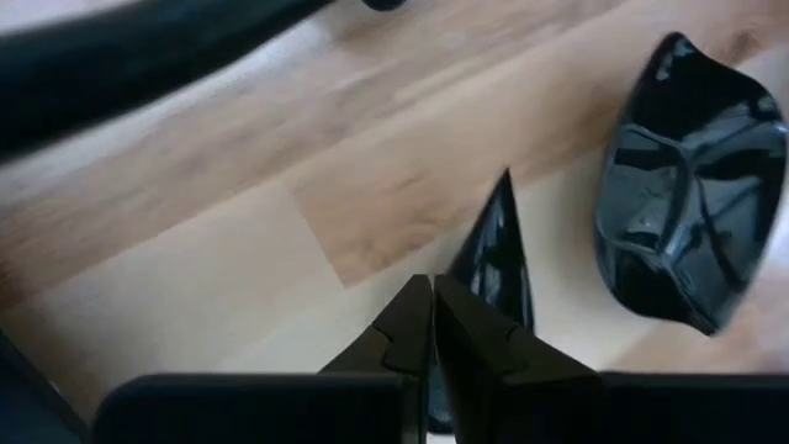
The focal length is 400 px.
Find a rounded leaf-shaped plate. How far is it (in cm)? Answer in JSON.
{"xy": [684, 185], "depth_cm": 14.4}
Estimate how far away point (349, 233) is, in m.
0.133
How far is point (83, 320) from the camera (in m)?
0.116
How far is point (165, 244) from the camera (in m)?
0.118
